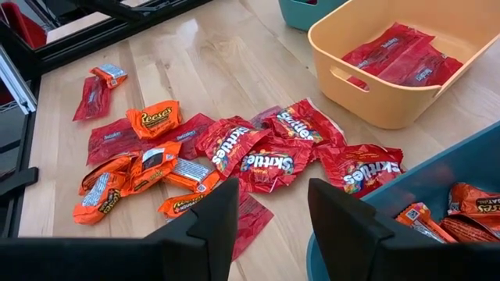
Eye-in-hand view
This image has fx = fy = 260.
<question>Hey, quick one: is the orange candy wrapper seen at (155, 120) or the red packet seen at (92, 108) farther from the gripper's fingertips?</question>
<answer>The red packet</answer>
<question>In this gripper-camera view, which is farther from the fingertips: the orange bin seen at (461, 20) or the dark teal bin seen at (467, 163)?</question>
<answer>The orange bin</answer>
